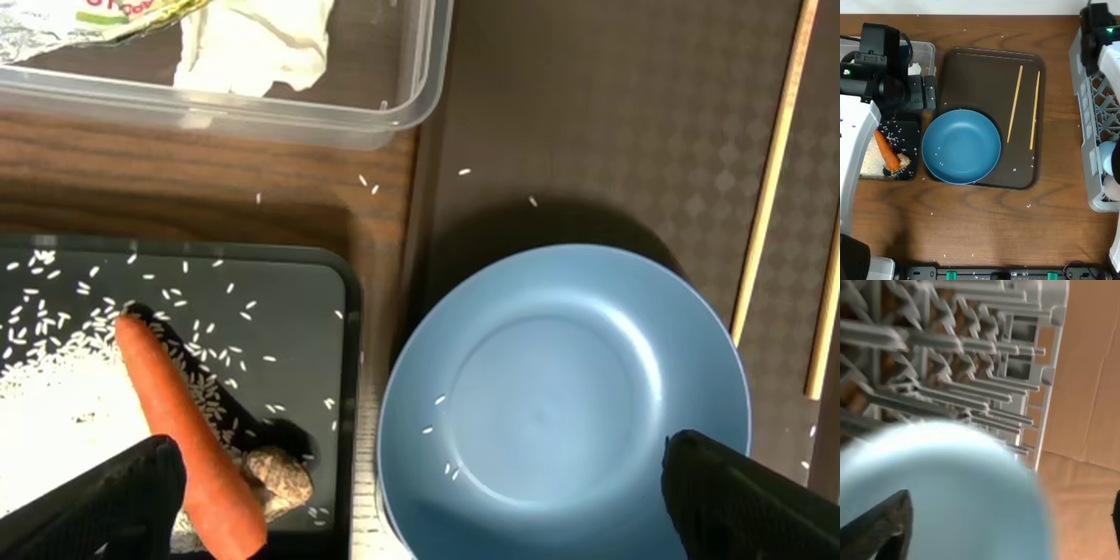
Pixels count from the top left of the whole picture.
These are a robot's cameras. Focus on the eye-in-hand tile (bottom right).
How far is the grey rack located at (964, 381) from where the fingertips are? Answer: 25 cm
